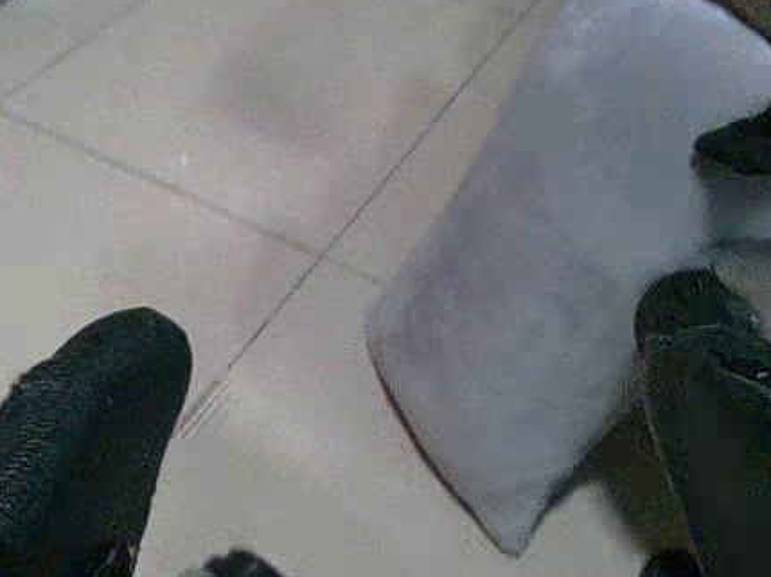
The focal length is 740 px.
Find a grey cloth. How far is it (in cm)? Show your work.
Position in the image: (500, 338)
Edges: (404, 415), (749, 31)
Size in the image = √((749 - 404)² + (415 - 31)²) = 516 px
True size ≈ 39.2 cm
Distance from the camera = focal length · true size / size in the image = 740 · 39.2 / 516 = 56.2 cm
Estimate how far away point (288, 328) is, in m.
0.777
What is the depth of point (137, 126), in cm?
97.2
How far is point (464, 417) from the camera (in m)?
0.600
